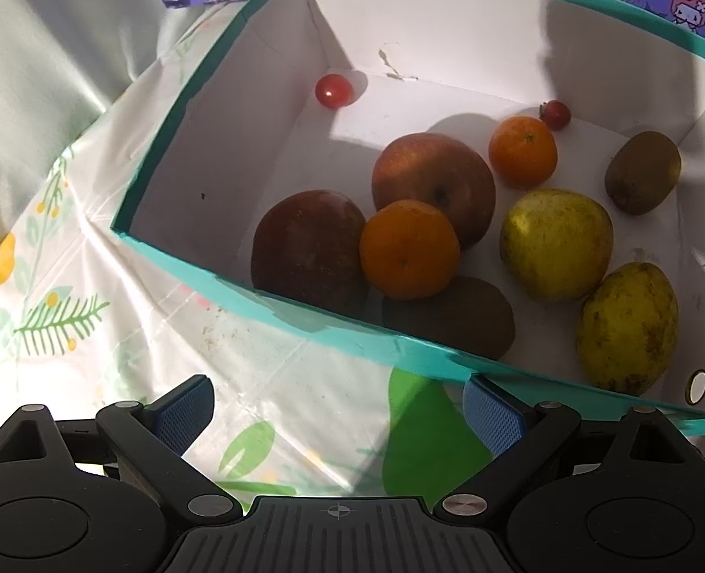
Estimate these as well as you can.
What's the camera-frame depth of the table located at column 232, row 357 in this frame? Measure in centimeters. 25.0
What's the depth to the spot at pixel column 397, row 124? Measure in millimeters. 283
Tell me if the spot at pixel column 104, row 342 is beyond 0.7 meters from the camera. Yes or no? No
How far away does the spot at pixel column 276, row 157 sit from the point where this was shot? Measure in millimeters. 286
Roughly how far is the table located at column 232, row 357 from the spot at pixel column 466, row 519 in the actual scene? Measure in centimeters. 21.0
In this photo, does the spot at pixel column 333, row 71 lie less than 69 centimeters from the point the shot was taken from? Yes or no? Yes
